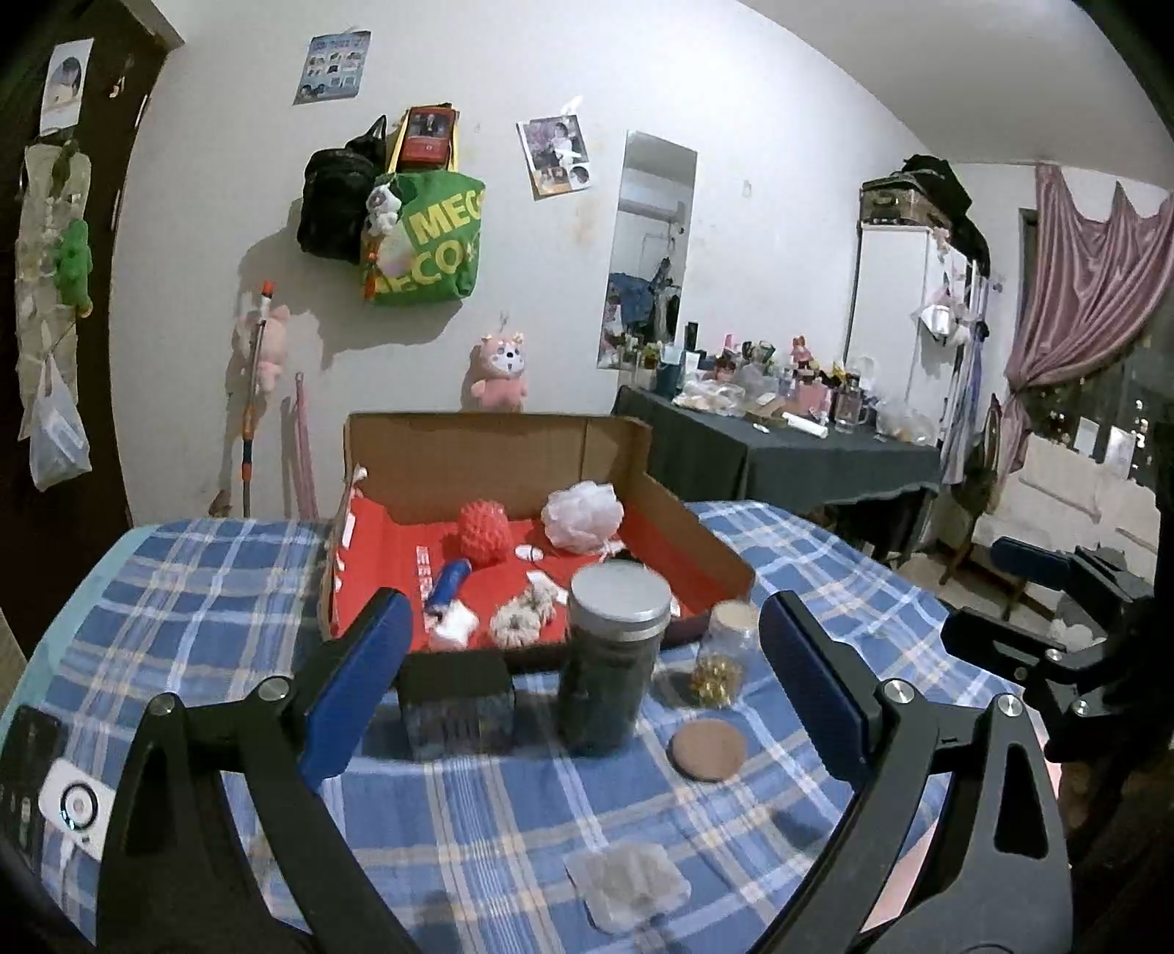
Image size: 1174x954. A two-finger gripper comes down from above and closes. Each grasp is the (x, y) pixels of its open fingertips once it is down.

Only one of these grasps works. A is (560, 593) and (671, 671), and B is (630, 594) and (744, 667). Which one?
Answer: A

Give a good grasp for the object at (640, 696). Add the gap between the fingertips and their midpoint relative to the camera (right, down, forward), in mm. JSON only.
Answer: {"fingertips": [[547, 615], [681, 641]], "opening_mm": 80, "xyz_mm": [18, 93, 251]}

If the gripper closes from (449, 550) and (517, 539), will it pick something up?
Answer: Yes

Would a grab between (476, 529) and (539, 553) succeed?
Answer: No

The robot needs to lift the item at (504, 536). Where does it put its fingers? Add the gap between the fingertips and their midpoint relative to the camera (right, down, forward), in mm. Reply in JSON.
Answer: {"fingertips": [[448, 538], [520, 541]], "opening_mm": 76, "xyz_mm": [-102, 74, 458]}

